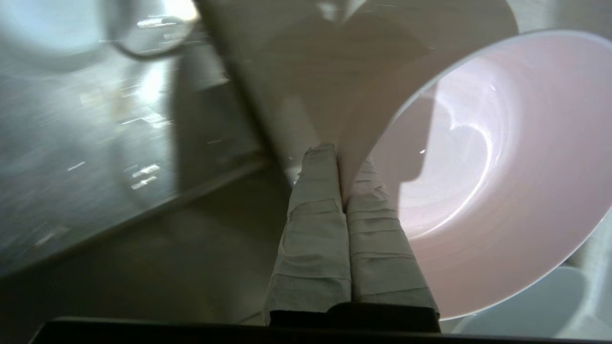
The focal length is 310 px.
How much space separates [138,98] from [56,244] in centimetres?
20.7

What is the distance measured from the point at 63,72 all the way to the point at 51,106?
3.9cm

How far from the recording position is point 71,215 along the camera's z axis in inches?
13.94

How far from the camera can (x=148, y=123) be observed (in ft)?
1.107

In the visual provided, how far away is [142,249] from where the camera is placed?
14.75 inches

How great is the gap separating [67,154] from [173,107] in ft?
0.406

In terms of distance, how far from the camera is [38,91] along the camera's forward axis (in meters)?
0.301

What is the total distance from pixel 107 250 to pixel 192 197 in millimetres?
122

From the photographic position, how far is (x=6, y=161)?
1.047 ft

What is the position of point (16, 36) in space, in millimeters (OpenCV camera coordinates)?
(-267, -126, 280)

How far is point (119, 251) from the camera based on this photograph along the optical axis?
0.372 m

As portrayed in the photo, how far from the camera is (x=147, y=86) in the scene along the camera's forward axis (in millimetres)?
324

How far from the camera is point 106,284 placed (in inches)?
14.61

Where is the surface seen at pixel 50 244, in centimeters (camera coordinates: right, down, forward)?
(-30.5, 8.5, 36.1)
